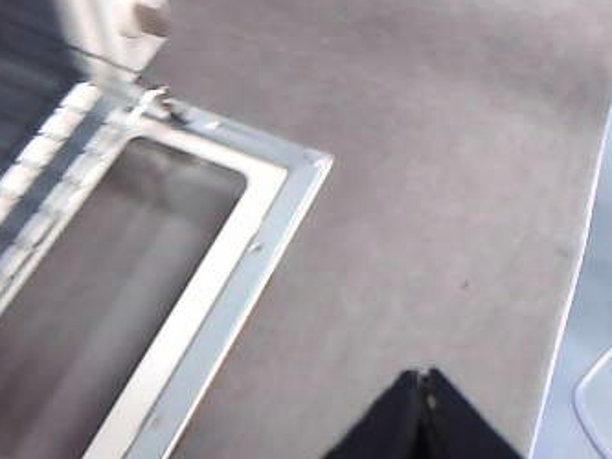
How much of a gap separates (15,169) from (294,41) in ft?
0.76

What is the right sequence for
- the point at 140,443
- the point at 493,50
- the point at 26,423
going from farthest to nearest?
the point at 493,50, the point at 26,423, the point at 140,443

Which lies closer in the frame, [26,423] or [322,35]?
[26,423]

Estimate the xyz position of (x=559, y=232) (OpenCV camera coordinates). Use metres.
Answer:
(0.184, 0.002, 0.590)

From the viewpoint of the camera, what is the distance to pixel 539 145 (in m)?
0.63

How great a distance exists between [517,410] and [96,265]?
11.40 inches

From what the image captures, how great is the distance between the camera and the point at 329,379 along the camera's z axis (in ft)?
1.76

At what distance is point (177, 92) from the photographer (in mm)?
648

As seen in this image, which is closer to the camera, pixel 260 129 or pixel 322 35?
pixel 260 129

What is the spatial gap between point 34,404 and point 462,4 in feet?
1.48

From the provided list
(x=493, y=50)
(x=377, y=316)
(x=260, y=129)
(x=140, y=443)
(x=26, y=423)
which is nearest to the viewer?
(x=140, y=443)

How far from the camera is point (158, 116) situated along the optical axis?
61.2cm

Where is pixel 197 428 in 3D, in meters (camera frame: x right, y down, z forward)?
(-0.065, 0.121, 0.522)

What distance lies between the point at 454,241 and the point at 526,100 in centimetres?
14.7

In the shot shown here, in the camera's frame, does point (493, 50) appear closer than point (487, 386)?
No

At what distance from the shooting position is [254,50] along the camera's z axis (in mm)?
671

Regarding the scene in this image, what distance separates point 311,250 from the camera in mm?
583

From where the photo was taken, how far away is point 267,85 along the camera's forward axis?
0.65 m

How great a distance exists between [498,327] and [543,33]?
0.28m

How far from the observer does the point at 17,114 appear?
599mm

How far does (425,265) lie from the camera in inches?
22.72

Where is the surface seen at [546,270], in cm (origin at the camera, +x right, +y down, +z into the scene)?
(17.0, 2.9, 57.5)

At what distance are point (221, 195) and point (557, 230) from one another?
9.57 inches
